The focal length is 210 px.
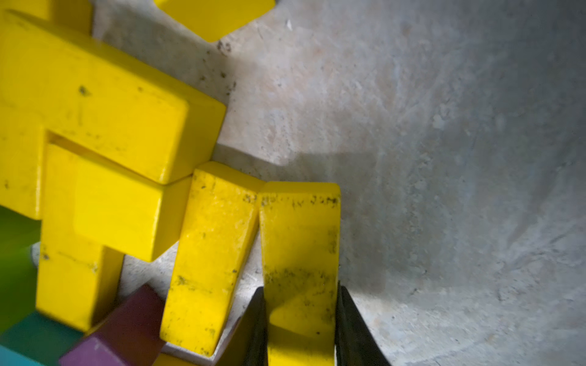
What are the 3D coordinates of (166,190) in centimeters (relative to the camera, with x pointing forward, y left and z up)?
(7.2, 4.6, -0.3)

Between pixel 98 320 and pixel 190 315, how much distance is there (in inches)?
2.18

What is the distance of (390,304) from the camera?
0.112m

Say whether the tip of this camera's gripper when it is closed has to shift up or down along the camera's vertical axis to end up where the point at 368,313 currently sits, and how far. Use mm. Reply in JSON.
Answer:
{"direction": "down", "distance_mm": 18}

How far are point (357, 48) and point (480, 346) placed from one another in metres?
0.160

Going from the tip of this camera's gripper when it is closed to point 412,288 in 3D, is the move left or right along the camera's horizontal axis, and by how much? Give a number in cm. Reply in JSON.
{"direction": "right", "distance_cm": 6.0}

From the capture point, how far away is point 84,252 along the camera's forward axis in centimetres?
9.4

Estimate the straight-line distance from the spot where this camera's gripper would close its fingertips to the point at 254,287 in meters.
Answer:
0.032

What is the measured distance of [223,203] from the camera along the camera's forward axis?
85 millimetres

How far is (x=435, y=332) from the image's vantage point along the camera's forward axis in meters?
0.115

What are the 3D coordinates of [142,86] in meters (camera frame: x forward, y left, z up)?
(0.063, 0.048, 0.027)

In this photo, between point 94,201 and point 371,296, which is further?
point 371,296

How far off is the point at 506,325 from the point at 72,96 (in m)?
0.214

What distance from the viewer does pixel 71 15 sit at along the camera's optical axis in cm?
7.5

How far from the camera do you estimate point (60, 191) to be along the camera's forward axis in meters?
0.087

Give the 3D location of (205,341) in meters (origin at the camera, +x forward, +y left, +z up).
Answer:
(0.103, 0.047, -0.075)

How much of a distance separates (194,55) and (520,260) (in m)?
0.175

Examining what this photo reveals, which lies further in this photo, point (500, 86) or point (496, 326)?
point (496, 326)

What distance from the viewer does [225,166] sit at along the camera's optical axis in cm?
9.1

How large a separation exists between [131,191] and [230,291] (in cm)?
5.8

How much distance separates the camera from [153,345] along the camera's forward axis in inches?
4.02

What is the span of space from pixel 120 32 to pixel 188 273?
3.90 inches

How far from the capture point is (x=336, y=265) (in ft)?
0.254

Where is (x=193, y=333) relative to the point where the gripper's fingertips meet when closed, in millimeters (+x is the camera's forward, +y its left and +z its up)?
(7, 53, -20)
